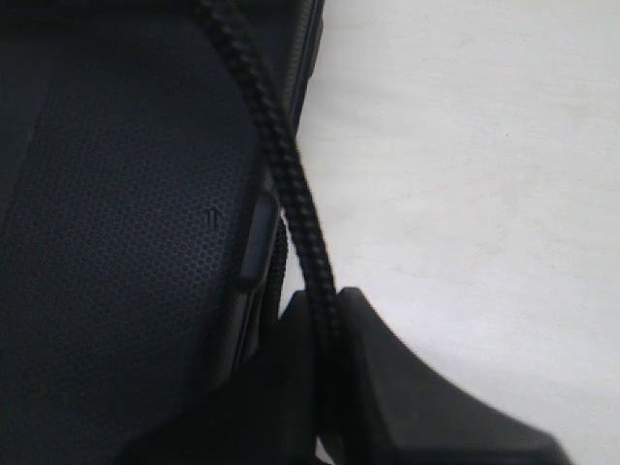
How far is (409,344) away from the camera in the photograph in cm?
18.5

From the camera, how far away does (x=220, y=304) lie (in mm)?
123

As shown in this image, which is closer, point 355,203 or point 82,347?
point 82,347

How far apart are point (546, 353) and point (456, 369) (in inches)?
1.45

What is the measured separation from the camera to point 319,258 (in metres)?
0.097

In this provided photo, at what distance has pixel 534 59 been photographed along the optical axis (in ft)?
0.720

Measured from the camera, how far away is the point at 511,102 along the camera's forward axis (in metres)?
0.213

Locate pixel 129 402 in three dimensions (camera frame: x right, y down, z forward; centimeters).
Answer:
(-4.2, 4.5, 11.3)

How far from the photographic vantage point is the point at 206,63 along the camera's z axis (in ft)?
0.461

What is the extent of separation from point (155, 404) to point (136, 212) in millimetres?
47

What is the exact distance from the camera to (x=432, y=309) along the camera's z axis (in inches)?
7.43

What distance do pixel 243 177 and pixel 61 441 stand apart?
7.7cm

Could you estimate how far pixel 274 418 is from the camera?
0.206ft

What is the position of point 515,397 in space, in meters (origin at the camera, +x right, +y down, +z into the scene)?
(0.079, 0.071, 0.183)

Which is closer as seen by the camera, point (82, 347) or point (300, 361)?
point (300, 361)

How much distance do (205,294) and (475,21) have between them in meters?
0.180

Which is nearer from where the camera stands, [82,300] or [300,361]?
[300,361]
